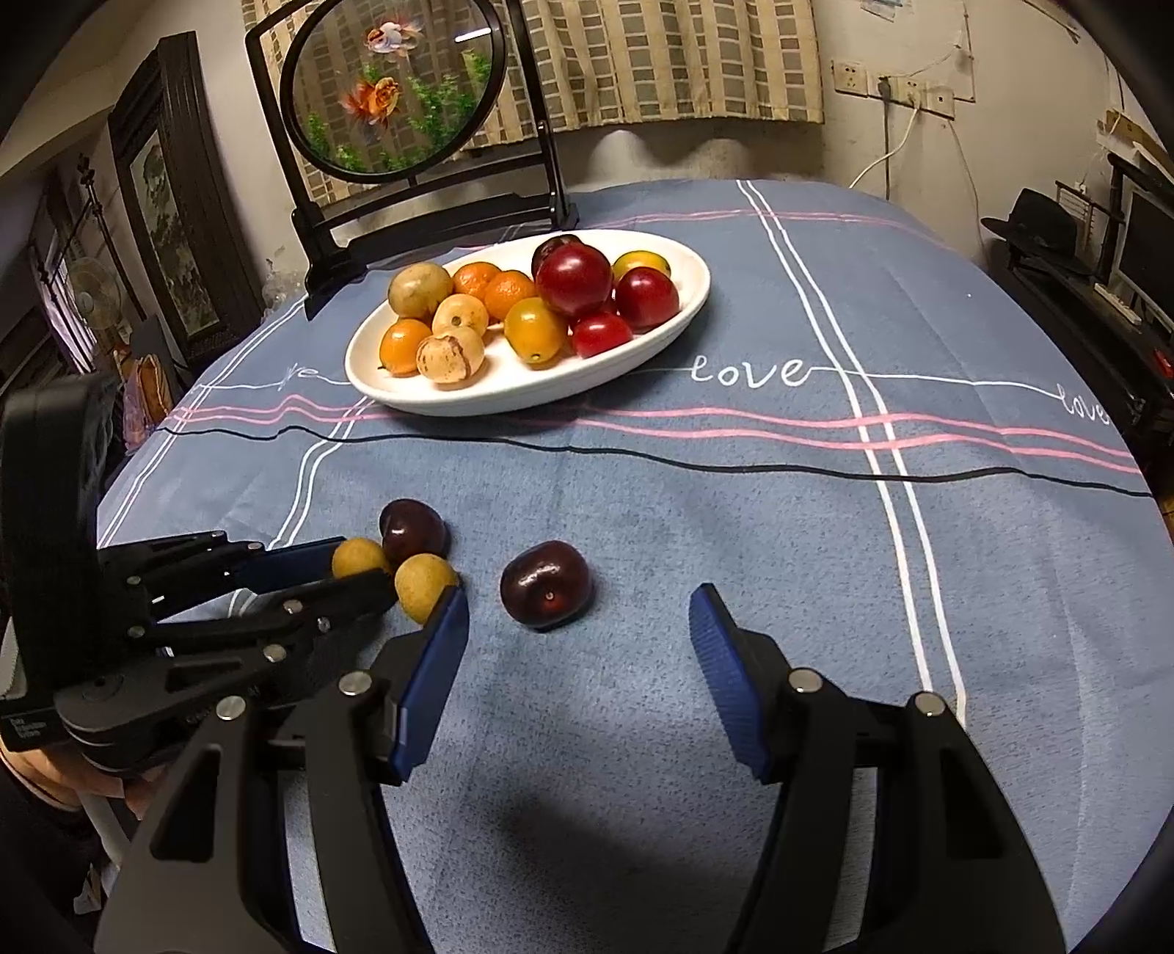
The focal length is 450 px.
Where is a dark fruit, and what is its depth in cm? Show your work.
Position in the image: (548, 588)
Edges: (505, 606), (587, 565)
Size in pixels = sqrt((587 - 505)^2 + (606 - 565)^2) = 92 px
Physical size ≈ 3.1 cm
Distance = focal length * physical size / size in pixels = 450 * 3.1 / 92 = 15.2 cm
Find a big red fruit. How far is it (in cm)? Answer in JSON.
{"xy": [572, 279], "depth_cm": 21.8}
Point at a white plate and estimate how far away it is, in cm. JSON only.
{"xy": [507, 385], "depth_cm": 20.1}
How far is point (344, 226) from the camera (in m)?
1.120
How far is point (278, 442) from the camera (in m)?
0.274
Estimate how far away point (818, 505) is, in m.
0.164
